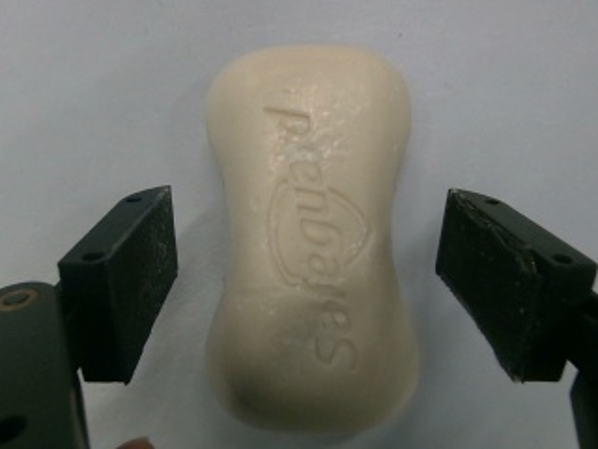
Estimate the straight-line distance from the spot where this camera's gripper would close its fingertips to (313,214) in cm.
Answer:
2.0

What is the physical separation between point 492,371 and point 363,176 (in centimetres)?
7.6

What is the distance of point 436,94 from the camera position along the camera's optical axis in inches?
4.74

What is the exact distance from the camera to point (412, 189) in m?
0.119

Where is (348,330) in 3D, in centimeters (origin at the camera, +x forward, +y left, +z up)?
(8.8, -1.1, -2.3)

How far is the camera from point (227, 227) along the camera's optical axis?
11.7 cm

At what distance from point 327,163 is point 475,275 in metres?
0.040

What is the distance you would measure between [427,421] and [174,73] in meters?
0.127

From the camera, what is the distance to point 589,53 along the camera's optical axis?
121 millimetres

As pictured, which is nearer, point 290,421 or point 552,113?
point 290,421

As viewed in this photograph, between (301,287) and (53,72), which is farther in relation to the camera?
(53,72)

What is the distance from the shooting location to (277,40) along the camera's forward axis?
0.395 ft

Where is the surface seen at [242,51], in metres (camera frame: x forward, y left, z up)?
(0.120, 0.017, 0.052)

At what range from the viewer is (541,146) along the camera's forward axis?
0.392 feet

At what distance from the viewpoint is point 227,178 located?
9.1 centimetres

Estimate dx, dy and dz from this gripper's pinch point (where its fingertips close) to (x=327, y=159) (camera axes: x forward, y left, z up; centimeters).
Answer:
(-1.9, -0.6, 0.9)

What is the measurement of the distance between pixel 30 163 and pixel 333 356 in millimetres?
104

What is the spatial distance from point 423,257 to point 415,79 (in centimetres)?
5.2

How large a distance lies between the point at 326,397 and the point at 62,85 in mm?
115

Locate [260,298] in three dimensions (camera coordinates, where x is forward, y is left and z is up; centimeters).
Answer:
(8.7, 0.8, -1.6)

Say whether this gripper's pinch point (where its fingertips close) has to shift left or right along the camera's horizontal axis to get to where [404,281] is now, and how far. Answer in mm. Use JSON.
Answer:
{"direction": "right", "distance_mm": 31}

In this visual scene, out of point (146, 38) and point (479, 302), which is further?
point (146, 38)

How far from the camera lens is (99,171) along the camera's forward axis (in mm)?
118

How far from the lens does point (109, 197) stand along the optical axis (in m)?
0.117

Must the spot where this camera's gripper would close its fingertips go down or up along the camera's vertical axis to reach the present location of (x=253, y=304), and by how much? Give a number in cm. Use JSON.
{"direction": "down", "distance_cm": 2.2}
